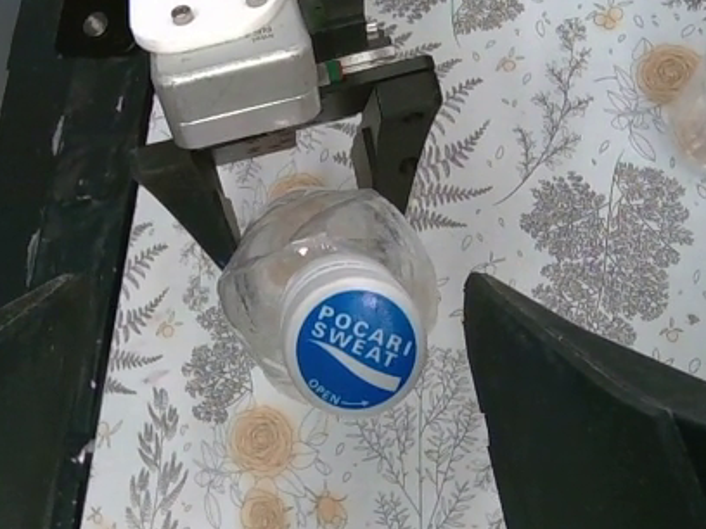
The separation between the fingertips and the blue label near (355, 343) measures 2.2 cm.
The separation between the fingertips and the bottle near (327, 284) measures 1.6 cm.
